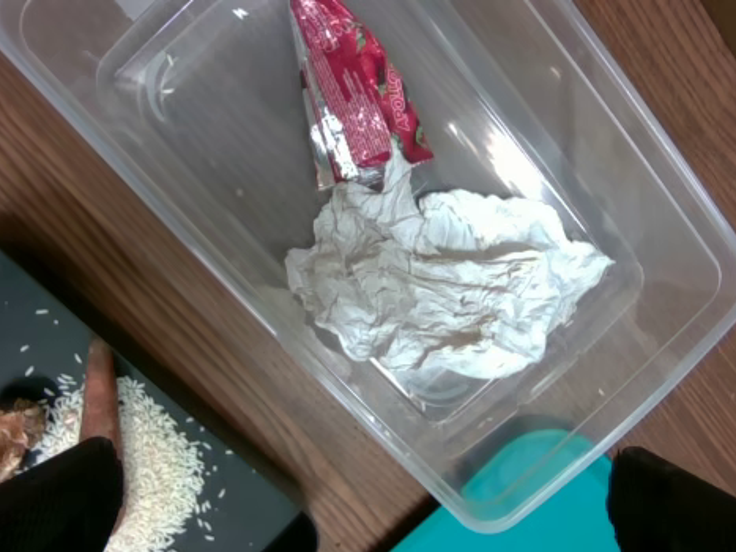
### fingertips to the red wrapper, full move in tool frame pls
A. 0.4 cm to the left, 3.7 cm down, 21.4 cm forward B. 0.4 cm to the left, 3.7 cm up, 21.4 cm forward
B

